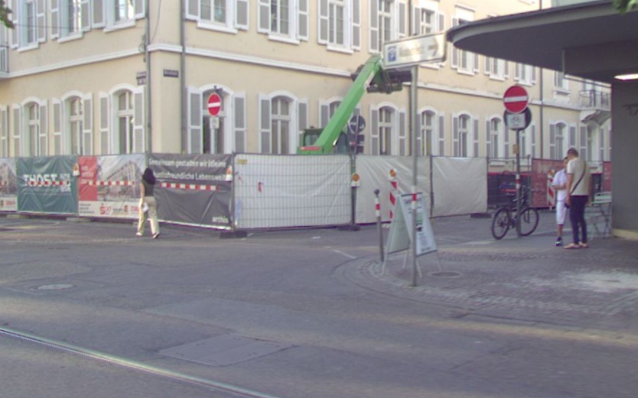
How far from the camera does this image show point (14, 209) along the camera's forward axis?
82.4ft

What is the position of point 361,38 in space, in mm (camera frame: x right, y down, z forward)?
(1536, -5732, 27760)

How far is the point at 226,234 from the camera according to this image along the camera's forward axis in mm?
19954

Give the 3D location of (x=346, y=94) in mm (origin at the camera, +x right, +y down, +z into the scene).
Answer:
(983, -3635, 27110)

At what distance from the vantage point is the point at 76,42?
77.5 ft

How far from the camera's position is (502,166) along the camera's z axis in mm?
35819

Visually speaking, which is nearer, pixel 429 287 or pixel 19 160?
pixel 429 287

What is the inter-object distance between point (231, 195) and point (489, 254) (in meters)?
6.90

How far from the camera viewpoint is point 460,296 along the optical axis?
930 cm

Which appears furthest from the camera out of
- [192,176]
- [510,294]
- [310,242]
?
[192,176]

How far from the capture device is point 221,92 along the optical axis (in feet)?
74.3

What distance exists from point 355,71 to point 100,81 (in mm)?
9267

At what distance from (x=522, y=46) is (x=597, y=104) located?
3403cm

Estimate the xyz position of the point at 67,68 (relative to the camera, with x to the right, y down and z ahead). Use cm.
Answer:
(-795, -401, 2386)

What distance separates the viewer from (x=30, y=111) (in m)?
26.2

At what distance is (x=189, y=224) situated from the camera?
1926 cm

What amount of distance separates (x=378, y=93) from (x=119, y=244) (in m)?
12.0

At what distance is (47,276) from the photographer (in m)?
11.8

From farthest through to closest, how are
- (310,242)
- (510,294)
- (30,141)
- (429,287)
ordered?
(30,141)
(310,242)
(429,287)
(510,294)

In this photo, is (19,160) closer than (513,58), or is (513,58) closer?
(513,58)

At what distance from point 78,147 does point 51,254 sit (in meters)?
9.45

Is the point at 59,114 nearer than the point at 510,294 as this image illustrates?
No

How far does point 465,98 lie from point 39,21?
17.9 meters
